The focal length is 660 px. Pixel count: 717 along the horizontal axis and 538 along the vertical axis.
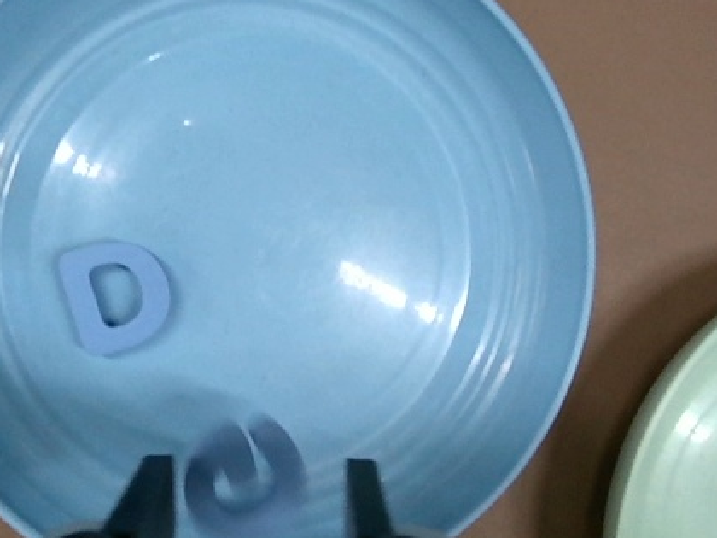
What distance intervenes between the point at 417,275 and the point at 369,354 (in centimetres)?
2.9

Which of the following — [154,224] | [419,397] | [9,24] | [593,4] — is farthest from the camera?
[593,4]

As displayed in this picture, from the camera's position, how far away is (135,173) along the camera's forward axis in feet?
0.63

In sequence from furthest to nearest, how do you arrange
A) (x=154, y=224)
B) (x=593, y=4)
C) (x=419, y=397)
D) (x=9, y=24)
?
(x=593, y=4), (x=419, y=397), (x=154, y=224), (x=9, y=24)

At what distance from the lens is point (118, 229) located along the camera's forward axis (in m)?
0.19

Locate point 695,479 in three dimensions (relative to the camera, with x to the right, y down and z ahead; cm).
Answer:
(11.8, 7.4, 24.4)

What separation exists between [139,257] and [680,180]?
19.2cm

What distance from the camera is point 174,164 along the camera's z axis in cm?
19.4

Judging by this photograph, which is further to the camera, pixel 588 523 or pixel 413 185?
pixel 588 523

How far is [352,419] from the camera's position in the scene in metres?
0.21

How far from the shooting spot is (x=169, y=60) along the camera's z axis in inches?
7.52

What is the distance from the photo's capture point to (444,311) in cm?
21.5

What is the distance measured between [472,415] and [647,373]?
7.7cm

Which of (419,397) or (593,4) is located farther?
(593,4)

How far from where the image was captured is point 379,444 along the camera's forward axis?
21.0cm

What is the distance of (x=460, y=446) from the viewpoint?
8.25 inches

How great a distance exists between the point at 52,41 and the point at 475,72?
125 millimetres

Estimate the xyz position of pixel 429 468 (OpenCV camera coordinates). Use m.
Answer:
(0.022, 0.062, 0.208)

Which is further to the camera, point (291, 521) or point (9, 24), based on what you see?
point (291, 521)

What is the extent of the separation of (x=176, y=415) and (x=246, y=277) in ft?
0.15

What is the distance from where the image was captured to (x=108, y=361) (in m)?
0.19

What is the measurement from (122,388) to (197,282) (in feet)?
0.12

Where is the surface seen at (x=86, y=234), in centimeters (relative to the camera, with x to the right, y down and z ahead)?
(-8.0, -1.0, 18.7)
